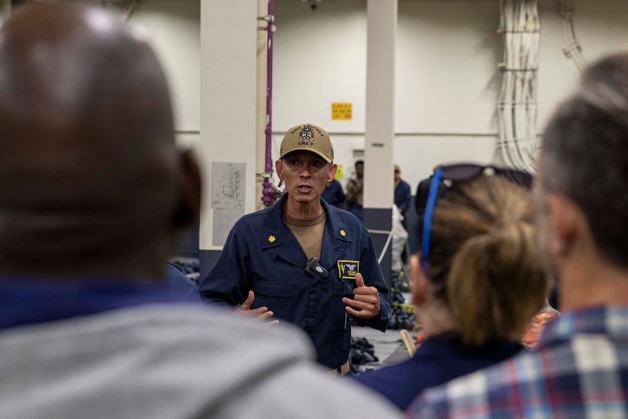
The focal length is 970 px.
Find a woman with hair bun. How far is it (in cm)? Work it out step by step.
Pixel: (469, 281)
Edge pixels: (405, 408), (501, 172)
Size in pixels = sqrt((501 - 405)**2 + (408 - 172)**2) = 255 px
Real size ~ 40.0 cm
Depth = focal length * real size / size in pixels = 970 * 40.0 / 255 = 152.2 cm
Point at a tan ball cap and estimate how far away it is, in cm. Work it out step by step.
Pixel: (308, 141)
Edge pixels: (283, 138), (333, 146)
Size in pixels = sqrt((333 - 283)**2 + (146 - 138)**2) = 51 px
Real size ~ 14.2 cm
Depth = focal length * real size / size in pixels = 970 * 14.2 / 51 = 270.1 cm
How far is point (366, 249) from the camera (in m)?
2.75
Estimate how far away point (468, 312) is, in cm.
150.9
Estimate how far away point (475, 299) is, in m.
1.50
